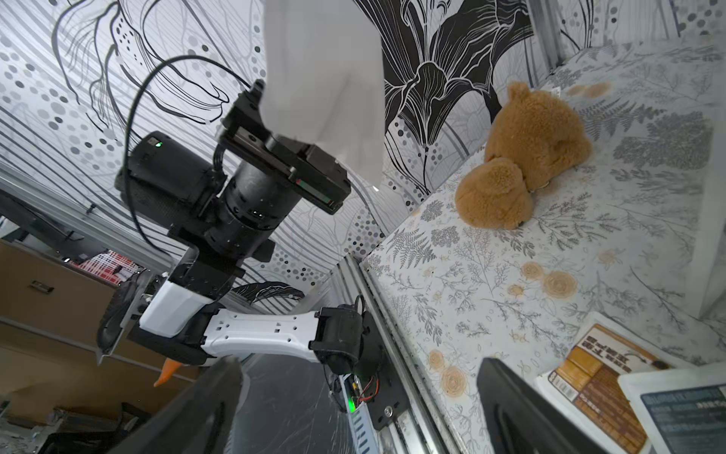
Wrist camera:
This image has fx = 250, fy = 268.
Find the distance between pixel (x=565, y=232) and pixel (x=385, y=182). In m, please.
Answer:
0.411 metres
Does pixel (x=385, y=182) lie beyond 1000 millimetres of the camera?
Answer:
no
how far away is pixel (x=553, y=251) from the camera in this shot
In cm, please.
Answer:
39.8 centimetres
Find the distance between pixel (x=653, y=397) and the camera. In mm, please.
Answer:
241 millimetres
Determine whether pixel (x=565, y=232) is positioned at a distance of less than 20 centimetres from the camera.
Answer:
no
